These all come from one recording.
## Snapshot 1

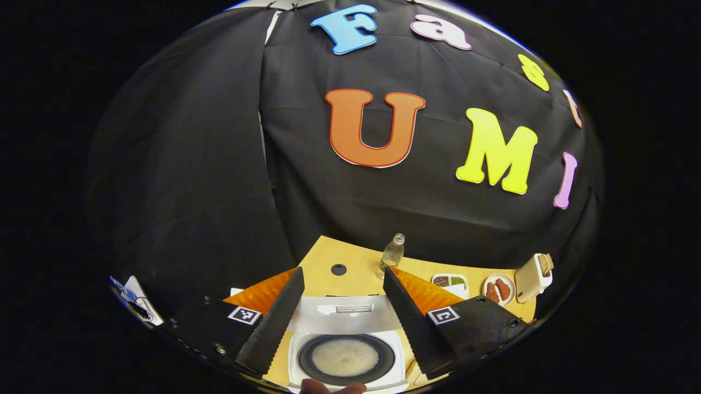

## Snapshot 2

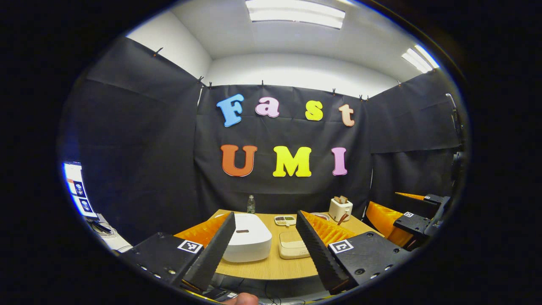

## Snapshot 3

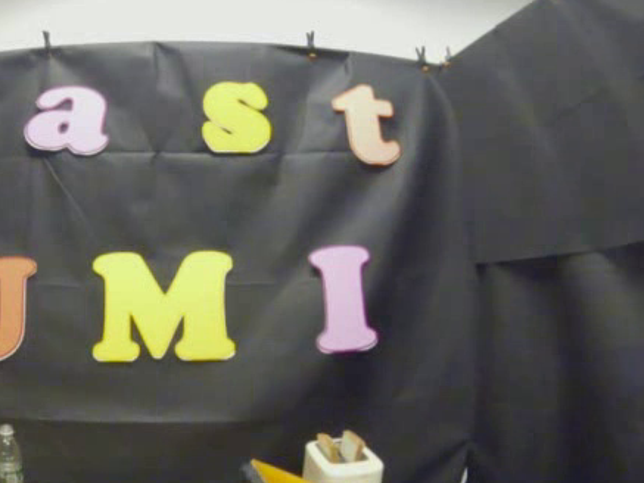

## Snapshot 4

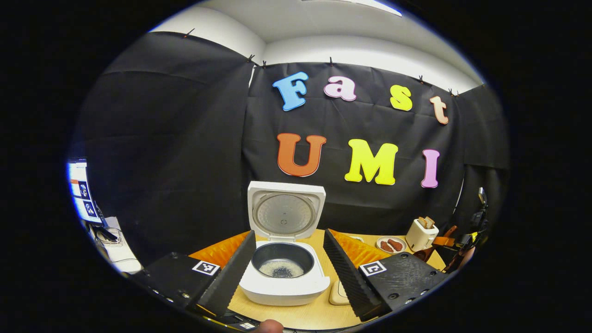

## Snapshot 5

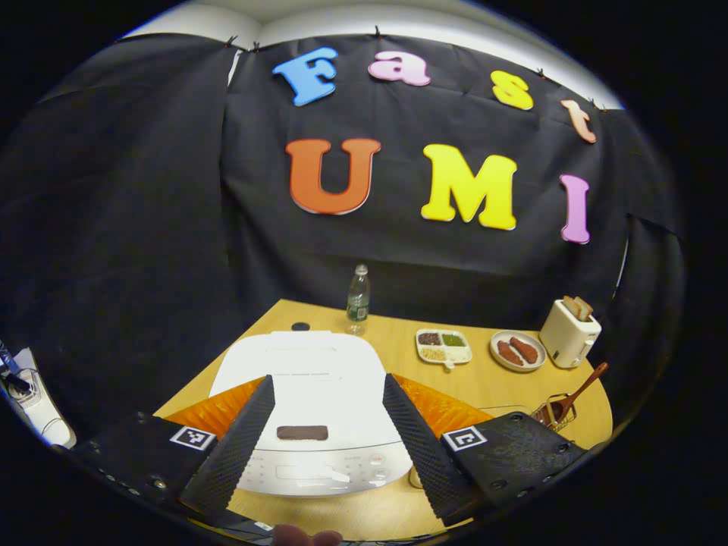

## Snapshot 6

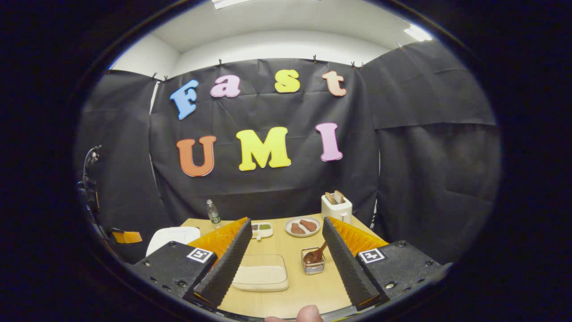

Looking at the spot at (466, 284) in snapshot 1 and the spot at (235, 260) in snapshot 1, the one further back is the spot at (235, 260) in snapshot 1.
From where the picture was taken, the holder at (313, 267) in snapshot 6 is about 37.4 centimetres away.
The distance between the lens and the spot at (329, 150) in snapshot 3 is 144.1 centimetres.
